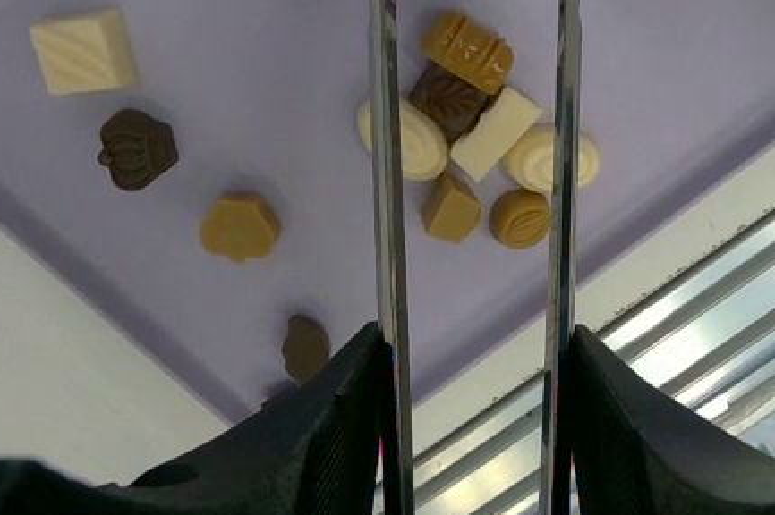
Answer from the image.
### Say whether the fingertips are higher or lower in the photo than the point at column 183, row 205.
lower

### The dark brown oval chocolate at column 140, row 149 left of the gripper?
yes

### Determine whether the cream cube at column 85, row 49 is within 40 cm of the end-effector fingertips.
yes

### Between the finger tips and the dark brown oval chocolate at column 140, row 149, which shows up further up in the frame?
the dark brown oval chocolate at column 140, row 149

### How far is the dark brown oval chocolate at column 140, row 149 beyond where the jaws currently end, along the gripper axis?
104 mm

